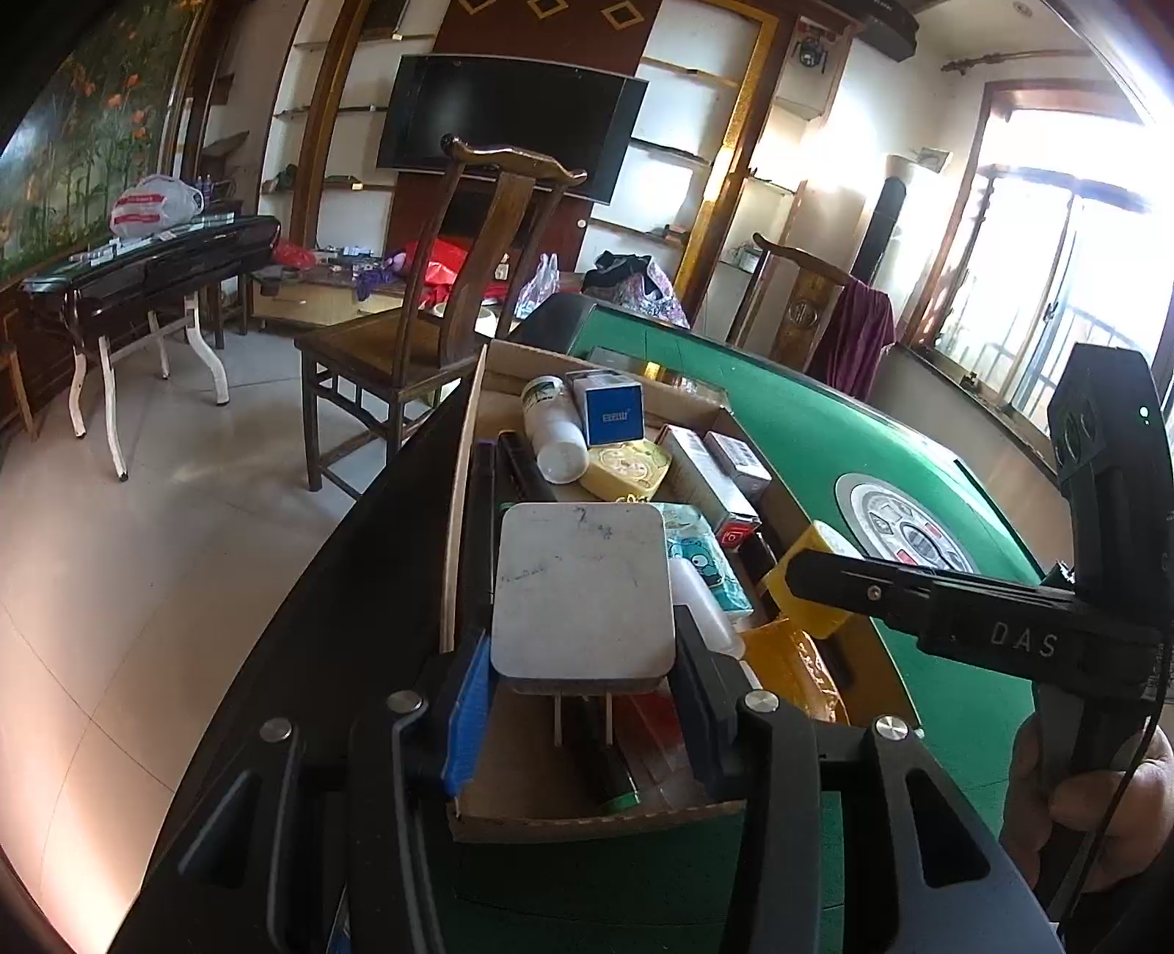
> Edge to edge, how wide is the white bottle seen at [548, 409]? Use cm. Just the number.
2.9
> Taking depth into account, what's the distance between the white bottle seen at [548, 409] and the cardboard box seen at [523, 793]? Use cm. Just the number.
19.8
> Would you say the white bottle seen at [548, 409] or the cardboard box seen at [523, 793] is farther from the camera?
white bottle
